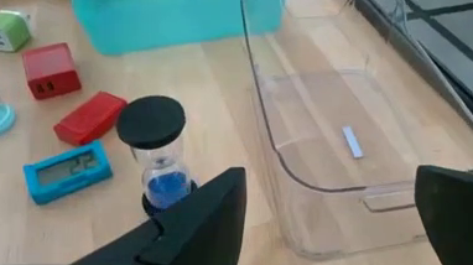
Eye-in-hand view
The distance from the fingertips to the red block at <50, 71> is 40.7 cm.
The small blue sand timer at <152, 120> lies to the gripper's left.
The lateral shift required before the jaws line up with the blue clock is 20.4 cm left.
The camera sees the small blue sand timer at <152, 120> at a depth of 27.4 cm.
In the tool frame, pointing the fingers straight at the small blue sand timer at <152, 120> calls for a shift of 11.0 cm left and 4.4 cm down.
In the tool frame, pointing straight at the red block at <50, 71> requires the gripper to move down.
